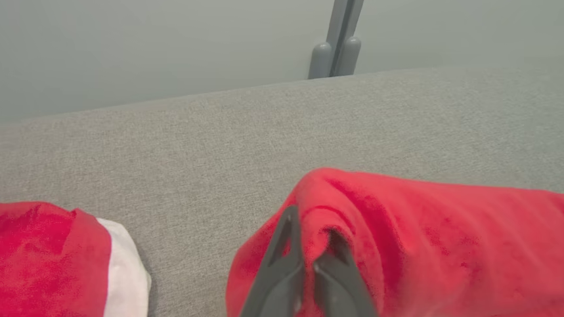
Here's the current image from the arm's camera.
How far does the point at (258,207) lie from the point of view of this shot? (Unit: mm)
~252 mm
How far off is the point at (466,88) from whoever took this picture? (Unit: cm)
~39 cm
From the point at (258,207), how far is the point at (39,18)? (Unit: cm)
~46 cm
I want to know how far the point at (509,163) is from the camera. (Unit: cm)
~30 cm
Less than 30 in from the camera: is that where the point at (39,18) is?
yes
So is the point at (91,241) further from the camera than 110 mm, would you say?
yes
